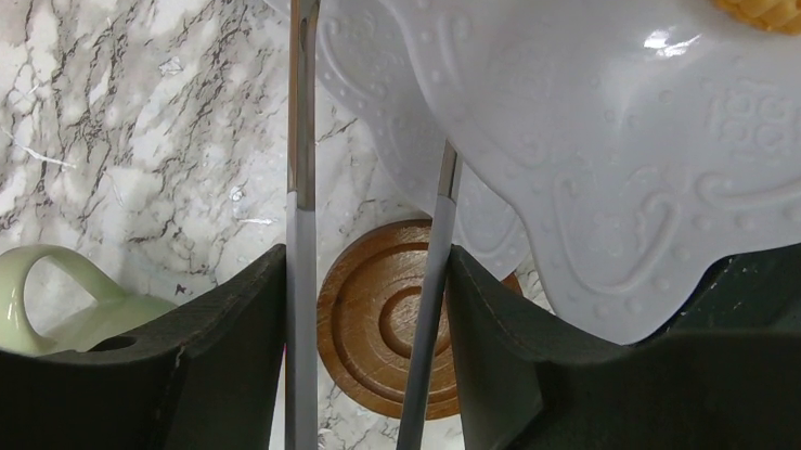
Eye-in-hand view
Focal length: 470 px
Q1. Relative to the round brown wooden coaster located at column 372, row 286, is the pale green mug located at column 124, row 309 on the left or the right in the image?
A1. left

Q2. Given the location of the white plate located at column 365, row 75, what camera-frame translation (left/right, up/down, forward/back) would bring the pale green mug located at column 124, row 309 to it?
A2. right 117 mm; up 110 mm; back 11 mm

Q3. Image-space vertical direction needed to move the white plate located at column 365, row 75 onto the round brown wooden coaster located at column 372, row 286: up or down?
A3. down

